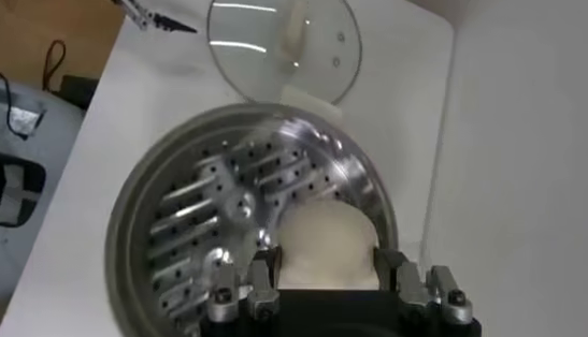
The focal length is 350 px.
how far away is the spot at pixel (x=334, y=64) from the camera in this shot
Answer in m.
0.659 metres

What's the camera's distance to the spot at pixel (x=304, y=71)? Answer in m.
0.641 metres

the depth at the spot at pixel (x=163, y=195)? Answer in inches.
16.1 inches

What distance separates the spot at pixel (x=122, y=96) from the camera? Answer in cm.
55.9 centimetres

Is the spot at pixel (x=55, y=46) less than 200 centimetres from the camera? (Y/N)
Y

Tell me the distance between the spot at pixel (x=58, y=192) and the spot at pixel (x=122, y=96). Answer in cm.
16.8 centimetres

